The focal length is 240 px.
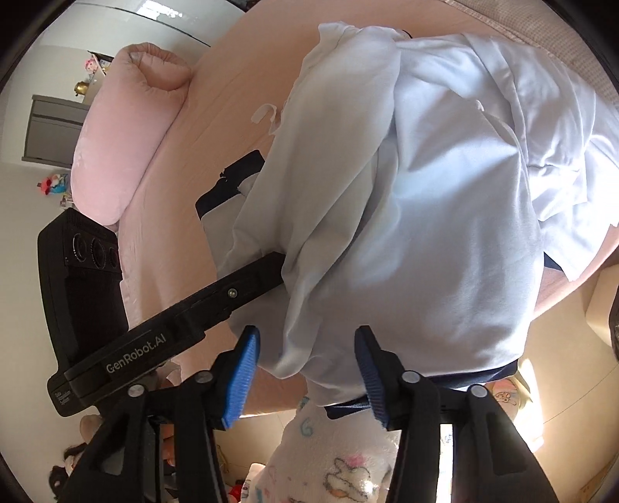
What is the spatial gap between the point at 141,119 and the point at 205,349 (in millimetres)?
847

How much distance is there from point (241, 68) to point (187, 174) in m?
0.323

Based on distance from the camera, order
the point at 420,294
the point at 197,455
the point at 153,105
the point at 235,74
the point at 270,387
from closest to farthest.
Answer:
the point at 197,455 → the point at 420,294 → the point at 270,387 → the point at 235,74 → the point at 153,105

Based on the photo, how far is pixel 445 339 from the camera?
117 millimetres

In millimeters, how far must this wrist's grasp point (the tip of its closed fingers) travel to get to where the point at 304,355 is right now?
15

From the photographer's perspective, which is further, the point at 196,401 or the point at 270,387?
the point at 270,387

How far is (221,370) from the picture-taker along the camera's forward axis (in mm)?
80

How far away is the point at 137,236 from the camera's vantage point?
2.502 ft

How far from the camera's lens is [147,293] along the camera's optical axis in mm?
620

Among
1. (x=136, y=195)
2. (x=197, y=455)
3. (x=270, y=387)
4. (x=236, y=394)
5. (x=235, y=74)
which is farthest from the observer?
(x=136, y=195)

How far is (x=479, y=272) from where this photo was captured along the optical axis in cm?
10.9

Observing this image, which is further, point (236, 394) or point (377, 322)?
point (377, 322)

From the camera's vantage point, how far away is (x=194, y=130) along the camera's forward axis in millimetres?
538

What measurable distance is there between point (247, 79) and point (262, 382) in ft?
1.998

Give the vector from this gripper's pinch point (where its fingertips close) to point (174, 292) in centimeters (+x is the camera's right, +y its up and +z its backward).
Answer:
(-30.9, -2.0, -34.7)

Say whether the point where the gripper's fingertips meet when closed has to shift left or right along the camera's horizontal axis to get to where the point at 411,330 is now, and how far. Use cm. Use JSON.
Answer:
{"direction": "right", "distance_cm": 5.8}

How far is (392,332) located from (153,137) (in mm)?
1031

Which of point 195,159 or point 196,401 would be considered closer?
point 196,401

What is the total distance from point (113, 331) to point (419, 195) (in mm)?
187

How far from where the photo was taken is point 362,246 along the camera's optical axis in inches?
4.80

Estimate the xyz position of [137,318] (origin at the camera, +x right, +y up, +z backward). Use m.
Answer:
(-0.626, -0.184, -0.687)

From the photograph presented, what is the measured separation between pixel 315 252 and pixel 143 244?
0.836 meters

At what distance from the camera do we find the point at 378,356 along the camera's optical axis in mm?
89

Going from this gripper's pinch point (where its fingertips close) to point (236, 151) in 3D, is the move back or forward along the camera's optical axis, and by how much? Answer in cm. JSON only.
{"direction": "forward", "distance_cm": 24.5}

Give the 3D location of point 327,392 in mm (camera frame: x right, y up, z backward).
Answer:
(12, -79, -135)

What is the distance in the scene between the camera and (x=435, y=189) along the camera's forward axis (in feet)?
0.382

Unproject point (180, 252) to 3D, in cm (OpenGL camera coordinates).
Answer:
(-28.5, 3.5, -47.1)
